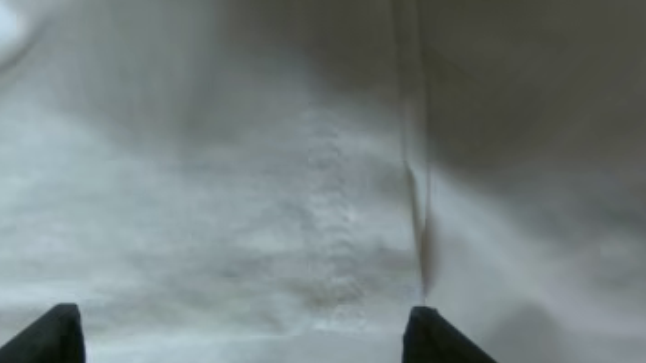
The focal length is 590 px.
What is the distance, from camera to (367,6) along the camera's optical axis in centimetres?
12.3

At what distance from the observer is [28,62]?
0.415ft

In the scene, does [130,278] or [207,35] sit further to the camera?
[130,278]

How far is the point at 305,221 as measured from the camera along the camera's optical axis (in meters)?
0.14

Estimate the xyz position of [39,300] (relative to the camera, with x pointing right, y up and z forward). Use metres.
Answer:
(-0.075, -0.031, 0.150)

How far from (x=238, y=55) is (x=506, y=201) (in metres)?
0.07

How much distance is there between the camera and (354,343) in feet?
0.49

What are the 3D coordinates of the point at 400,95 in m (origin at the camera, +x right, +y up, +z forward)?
(0.016, 0.019, 0.129)

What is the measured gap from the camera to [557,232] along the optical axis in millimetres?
139

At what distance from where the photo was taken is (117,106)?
13.0 cm

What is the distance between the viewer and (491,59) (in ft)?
0.41

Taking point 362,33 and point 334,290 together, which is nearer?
point 362,33

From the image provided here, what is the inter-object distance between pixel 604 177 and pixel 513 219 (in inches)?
0.80

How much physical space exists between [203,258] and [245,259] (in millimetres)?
10

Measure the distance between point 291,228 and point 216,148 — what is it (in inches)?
1.01

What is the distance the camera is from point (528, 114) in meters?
0.13

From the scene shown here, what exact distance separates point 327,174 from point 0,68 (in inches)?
3.12

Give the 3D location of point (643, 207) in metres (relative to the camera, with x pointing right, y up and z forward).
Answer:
(0.067, -0.005, 0.136)

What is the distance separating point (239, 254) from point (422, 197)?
0.145ft

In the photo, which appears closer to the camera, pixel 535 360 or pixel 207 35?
pixel 207 35

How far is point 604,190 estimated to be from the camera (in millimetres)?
135
